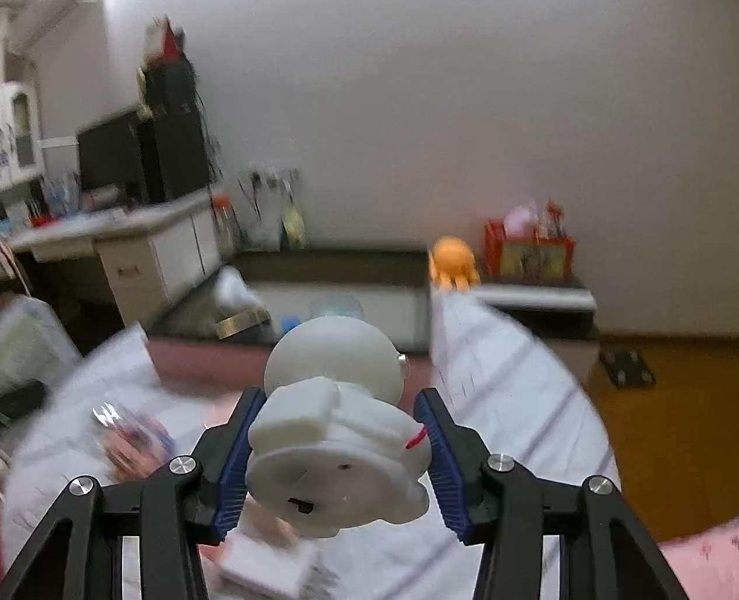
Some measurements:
Give the depth of the point at (374, 468) relative to the camera.
Roughly 77 millimeters.

So how far away from us is the point at (174, 471) in this picture?
Roughly 66 millimeters.

How far apart, point to point, are the point at (374, 468) and the point at (174, 471)?
Roughly 47 millimeters.

Of the two, the point at (454, 363) and the point at (273, 309), which is closest to the camera?
The point at (454, 363).

Estimate the extra distance from the camera to the point at (308, 110) compared with the point at (466, 474).
Roughly 1186 millimeters.

distance from camera to the point at (464, 522)?
Roughly 63 millimeters.

How far do you reckon the point at (454, 363) is from the point at (464, 522)?
Roughly 285 millimeters.

